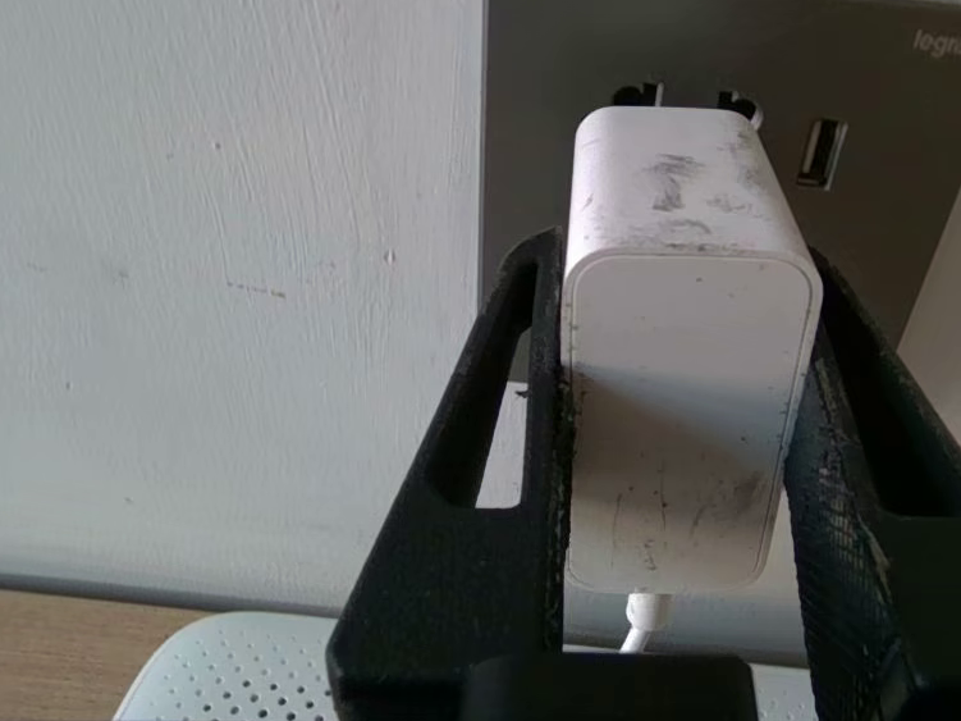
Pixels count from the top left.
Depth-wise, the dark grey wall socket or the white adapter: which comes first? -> white adapter
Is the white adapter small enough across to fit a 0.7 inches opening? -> No.
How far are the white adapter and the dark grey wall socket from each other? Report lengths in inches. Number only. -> 2.9
